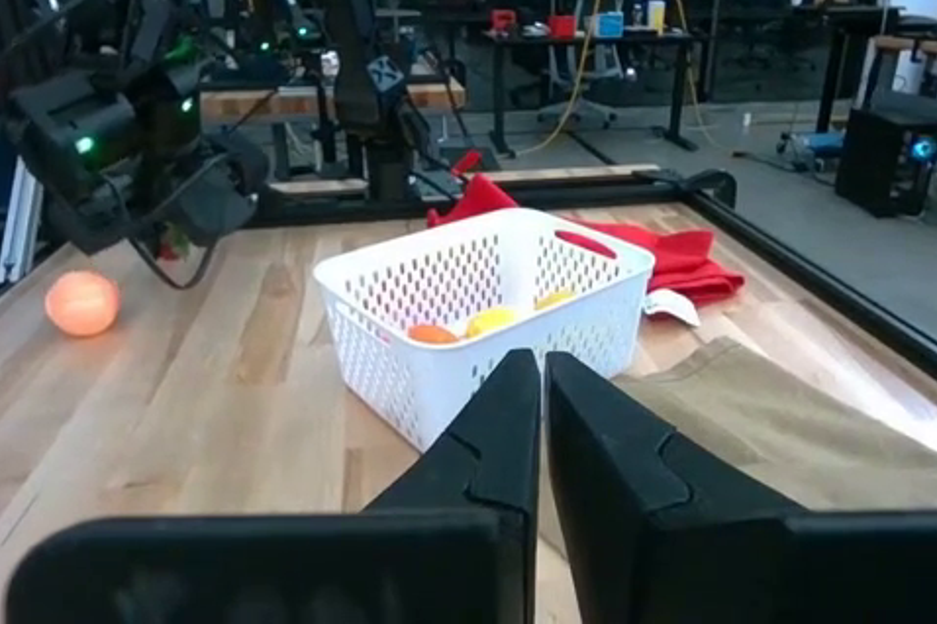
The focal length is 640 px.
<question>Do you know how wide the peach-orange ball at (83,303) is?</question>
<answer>About 5.6 cm.</answer>
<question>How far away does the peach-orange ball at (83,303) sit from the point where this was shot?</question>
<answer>About 49.1 cm.</answer>
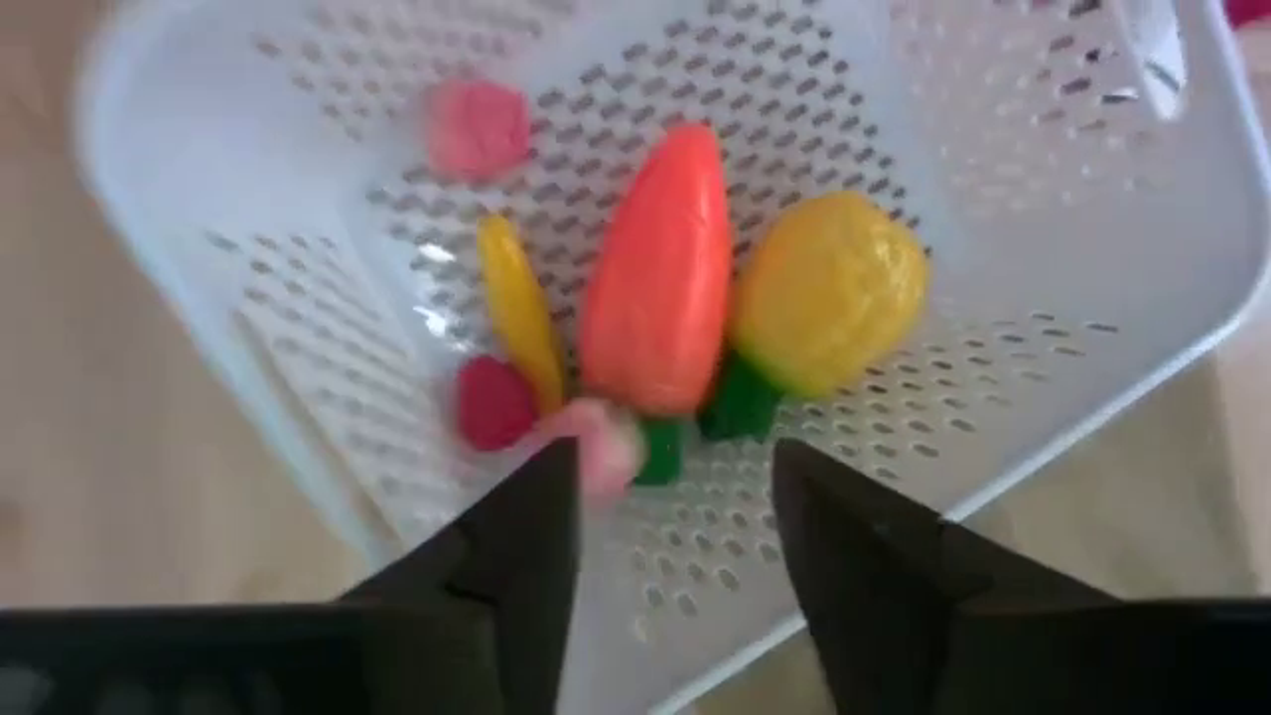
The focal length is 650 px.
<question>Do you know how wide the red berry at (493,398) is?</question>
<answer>About 2.2 cm.</answer>
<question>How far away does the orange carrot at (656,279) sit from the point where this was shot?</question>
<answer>About 16.2 cm.</answer>
